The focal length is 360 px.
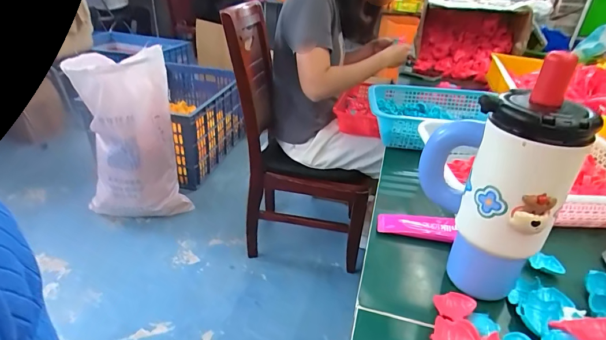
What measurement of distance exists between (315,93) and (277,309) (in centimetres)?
81.5

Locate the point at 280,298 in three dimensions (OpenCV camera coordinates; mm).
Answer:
(-88, 500, 1390)

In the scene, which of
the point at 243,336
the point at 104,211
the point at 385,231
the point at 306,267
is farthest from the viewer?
the point at 104,211

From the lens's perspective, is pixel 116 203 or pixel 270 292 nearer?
pixel 270 292

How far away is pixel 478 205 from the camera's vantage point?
39.6 centimetres

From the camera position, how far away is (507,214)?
377mm

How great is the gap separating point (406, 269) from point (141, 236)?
1.485 meters

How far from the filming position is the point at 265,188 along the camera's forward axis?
1378 mm

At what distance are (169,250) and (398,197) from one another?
1229 millimetres

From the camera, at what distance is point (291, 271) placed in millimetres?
1486

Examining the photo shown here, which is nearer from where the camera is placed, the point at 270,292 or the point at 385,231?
the point at 385,231

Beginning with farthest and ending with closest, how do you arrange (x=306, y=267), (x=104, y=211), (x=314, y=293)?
(x=104, y=211)
(x=306, y=267)
(x=314, y=293)

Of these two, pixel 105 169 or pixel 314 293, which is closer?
pixel 314 293

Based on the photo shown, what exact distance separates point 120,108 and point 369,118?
98.9 centimetres

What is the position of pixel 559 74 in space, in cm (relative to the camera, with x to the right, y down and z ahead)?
(24.5, -9.1, 34.3)

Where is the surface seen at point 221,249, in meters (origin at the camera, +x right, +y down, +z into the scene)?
(-0.356, 0.348, 1.574)

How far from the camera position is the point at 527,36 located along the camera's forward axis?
205.8cm

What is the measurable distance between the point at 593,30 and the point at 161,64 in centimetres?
228.3

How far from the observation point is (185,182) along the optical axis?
6.598ft

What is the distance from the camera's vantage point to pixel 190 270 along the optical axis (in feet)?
4.890

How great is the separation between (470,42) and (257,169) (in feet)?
4.634

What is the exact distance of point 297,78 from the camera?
3.681 feet

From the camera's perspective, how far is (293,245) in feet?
5.139
